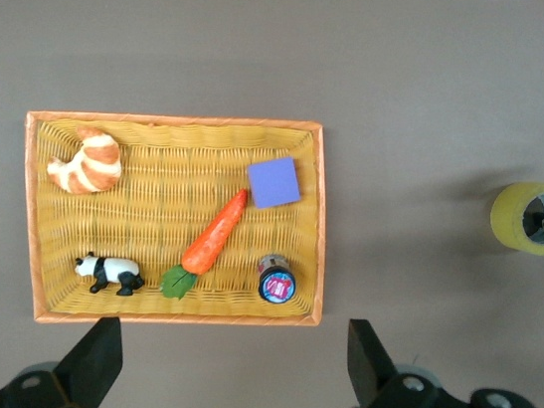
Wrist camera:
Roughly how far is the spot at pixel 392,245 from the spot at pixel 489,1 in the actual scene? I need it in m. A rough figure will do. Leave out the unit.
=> 0.41
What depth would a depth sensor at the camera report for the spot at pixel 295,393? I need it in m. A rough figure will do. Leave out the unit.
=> 0.62
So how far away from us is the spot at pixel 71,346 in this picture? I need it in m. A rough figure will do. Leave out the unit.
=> 0.58
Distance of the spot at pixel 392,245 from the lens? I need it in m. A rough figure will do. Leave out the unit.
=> 0.61
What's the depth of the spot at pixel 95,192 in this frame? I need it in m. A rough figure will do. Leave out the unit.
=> 0.56
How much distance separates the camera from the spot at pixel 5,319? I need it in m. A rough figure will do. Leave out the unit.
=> 0.57
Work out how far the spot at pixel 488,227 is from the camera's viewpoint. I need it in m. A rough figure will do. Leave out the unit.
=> 0.63
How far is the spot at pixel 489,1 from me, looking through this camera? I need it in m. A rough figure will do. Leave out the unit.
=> 0.60
